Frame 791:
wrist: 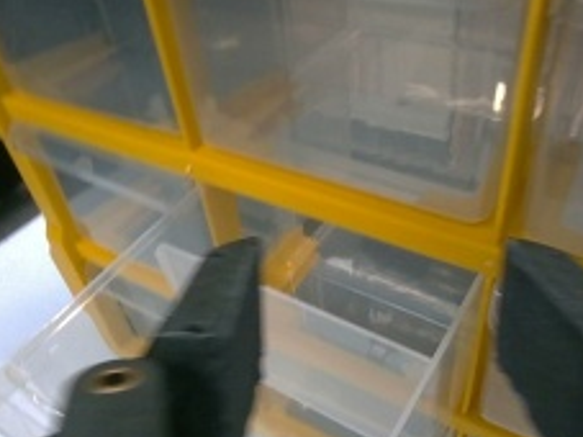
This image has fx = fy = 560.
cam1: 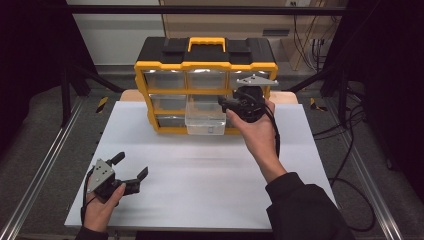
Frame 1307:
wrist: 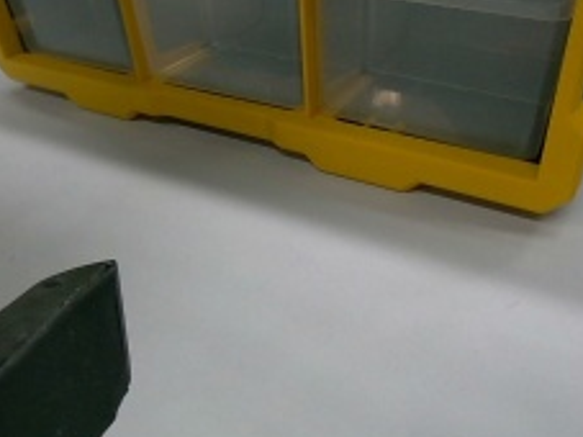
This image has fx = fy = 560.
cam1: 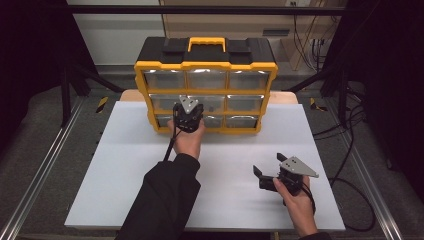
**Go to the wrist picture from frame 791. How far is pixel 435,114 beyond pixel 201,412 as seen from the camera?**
roughly 0.081 m

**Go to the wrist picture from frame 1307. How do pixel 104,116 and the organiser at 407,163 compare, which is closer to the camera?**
the organiser at 407,163

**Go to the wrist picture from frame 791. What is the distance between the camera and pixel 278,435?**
roughly 0.341 m

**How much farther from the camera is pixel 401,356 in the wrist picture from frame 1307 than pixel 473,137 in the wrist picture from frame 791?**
0.040 m

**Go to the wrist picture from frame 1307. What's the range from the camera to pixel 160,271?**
roughly 0.242 m

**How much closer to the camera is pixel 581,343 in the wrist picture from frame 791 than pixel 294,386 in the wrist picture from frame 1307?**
0.115 m

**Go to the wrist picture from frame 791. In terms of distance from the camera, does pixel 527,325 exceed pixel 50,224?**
no

